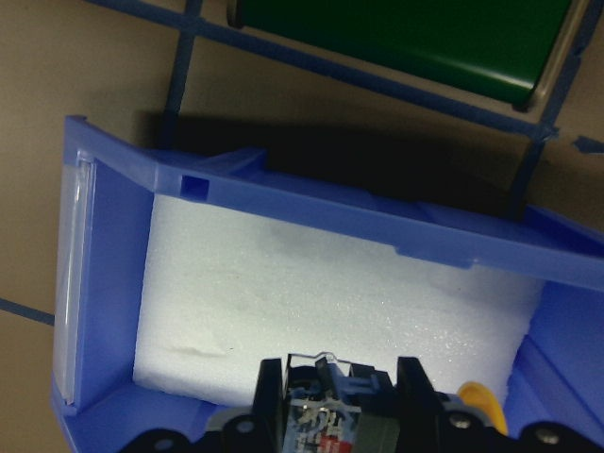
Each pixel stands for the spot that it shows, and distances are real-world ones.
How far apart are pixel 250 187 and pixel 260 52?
5.83 inches

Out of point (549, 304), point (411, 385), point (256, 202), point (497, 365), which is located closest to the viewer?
point (411, 385)

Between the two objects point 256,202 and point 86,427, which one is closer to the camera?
point 256,202

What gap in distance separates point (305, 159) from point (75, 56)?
0.167 meters

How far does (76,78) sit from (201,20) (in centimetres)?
9.4

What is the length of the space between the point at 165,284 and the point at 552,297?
0.827 ft

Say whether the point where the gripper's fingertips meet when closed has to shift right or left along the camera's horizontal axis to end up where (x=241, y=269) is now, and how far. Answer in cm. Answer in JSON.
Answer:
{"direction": "left", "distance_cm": 5.5}

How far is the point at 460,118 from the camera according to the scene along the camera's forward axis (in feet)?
0.941

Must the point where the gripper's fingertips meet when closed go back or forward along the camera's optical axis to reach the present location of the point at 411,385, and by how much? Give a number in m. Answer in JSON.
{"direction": "back", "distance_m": 0.025}

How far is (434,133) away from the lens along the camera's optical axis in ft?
0.950

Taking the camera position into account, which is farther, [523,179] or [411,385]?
[523,179]

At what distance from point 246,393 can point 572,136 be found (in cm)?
28.3

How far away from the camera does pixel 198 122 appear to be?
0.968 ft

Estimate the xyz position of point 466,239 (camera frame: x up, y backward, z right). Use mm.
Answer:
(-5, -172, 63)

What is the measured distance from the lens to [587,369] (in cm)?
23.3

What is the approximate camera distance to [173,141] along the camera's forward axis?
0.299m

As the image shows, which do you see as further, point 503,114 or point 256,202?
point 503,114

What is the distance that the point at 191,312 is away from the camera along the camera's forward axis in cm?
30.3

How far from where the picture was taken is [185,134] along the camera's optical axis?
297 millimetres

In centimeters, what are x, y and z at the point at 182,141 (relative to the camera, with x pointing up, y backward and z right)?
(5.8, -29.9, -8.4)

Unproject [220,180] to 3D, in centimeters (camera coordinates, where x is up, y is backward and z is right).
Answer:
(1.8, -17.1, -3.3)

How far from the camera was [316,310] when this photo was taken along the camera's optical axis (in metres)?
0.296

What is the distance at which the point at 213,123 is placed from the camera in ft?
0.967

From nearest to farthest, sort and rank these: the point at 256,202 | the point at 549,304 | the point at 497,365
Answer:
the point at 256,202 < the point at 549,304 < the point at 497,365

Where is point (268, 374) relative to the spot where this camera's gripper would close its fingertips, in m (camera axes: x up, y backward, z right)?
(0.010, 0.017, -0.024)

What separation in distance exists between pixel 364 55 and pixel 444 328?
18.2cm

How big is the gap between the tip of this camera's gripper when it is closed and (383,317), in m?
0.139
